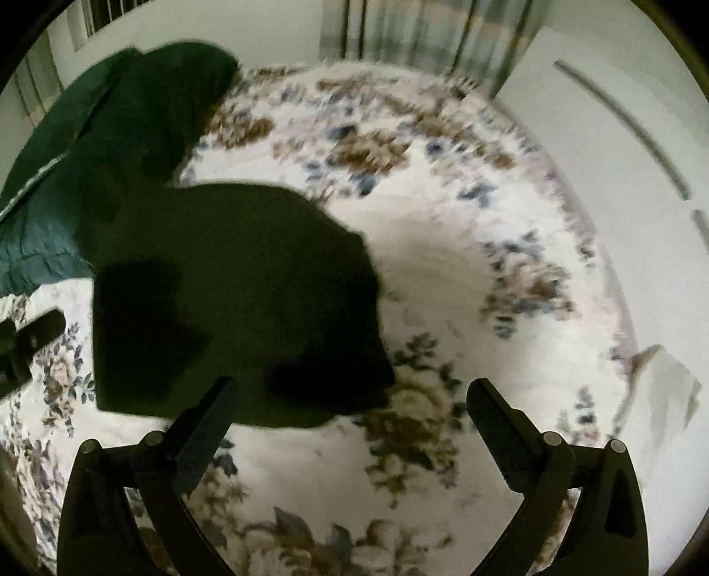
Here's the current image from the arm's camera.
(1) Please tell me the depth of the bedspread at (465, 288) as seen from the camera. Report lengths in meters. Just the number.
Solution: 0.323
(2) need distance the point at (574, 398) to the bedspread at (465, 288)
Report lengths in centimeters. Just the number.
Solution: 24.3
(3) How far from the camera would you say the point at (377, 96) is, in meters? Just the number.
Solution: 0.525
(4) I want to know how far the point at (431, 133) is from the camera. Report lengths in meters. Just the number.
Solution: 0.469
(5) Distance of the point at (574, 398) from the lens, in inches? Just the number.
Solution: 10.8
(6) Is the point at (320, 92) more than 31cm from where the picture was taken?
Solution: yep
